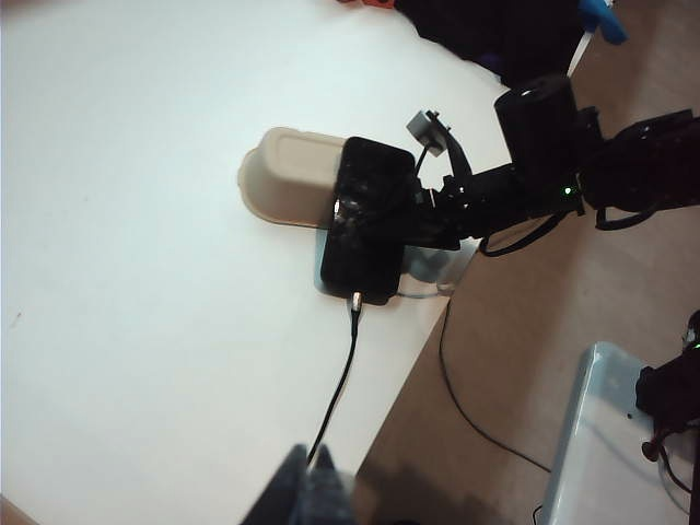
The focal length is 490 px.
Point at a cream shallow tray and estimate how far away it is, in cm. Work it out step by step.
Position in the image: (290, 176)
Edge pixels: (278, 223), (296, 130)
Size in pixels = sqrt((296 - 278)^2 + (223 - 130)^2) = 95 px
Actual size ≈ 10.4 cm
Depth = focal length * actual size / size in pixels = 490 * 10.4 / 95 = 53.6 cm
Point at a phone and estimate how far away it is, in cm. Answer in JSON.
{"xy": [363, 234], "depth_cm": 50.1}
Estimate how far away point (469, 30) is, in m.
0.84
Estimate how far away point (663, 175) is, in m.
0.38
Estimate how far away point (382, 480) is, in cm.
117.0
